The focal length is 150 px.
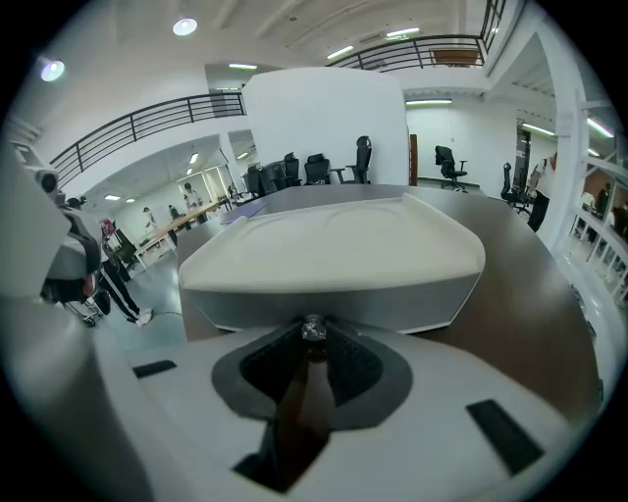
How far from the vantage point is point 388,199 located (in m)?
0.178

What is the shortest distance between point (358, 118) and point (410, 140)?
1743mm

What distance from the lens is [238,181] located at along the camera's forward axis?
372.2cm

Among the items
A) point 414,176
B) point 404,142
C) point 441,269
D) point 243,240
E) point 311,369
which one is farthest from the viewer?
point 414,176

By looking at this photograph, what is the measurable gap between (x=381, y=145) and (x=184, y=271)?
2879 millimetres

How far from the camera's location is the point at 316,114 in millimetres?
2331

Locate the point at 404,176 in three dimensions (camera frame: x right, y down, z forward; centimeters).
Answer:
(151.3, -118.3, 208.1)

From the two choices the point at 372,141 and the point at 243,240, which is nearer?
the point at 243,240

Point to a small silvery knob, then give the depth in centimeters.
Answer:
[313,326], 10.0 centimeters

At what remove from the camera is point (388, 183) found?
2.305 metres

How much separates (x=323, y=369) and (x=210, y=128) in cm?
517.1

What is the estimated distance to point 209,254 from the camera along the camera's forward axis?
5.65 inches

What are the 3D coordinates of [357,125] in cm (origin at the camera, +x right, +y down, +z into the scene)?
(76.5, -213.0, 205.7)

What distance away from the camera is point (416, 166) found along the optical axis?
2.979m

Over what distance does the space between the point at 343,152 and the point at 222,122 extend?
358.8 cm

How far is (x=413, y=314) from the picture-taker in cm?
9.2

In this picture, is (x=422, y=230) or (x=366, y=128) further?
(x=366, y=128)

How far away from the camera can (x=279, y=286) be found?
0.306 ft
